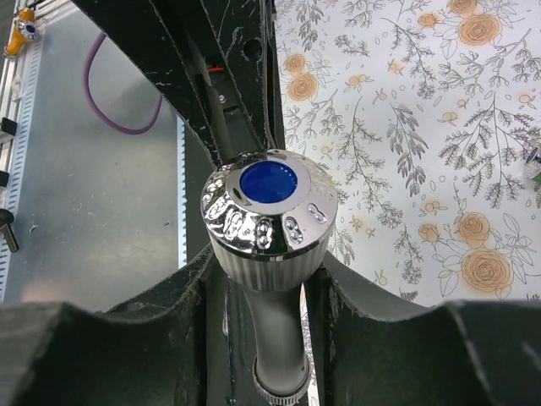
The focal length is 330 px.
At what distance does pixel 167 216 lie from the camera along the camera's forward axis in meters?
0.446

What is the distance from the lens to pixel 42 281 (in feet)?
1.651

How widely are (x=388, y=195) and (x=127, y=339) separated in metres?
0.337

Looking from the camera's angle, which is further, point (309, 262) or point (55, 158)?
point (55, 158)

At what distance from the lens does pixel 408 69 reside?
1.236 ft

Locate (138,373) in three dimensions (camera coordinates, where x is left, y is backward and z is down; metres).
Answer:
(0.021, -0.053, 0.027)

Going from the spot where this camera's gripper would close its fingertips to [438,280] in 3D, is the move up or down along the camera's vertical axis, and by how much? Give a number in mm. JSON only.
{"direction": "down", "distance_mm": 54}

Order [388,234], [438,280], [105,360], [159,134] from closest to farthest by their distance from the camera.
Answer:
1. [105,360]
2. [438,280]
3. [388,234]
4. [159,134]

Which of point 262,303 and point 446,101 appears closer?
point 262,303

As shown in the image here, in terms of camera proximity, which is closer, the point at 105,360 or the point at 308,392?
the point at 105,360

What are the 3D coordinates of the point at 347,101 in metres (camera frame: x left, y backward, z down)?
(-0.093, -0.395, -0.123)

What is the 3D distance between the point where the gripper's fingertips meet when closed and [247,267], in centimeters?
6.2

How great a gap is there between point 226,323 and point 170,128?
0.289 metres

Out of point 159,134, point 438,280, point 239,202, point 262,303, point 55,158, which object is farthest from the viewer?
point 55,158

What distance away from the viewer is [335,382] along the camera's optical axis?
0.077 meters

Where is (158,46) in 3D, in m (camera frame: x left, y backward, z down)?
(0.038, -0.113, -0.054)

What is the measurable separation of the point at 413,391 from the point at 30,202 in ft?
2.223

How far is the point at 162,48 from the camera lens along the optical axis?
0.115 metres

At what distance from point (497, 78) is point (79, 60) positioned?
67.6cm

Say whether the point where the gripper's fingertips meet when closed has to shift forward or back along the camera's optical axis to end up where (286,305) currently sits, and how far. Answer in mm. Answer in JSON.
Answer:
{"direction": "back", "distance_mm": 36}

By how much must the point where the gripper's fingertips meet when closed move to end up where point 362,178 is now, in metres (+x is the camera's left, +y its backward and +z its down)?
(-0.104, -0.214, -0.046)

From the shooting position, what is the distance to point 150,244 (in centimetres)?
44.4

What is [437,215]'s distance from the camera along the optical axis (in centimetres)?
32.6

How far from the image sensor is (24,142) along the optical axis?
24.52 inches

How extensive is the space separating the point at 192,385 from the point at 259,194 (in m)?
0.048

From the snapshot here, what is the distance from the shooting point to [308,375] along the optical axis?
131 mm

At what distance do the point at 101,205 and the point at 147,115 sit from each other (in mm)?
155
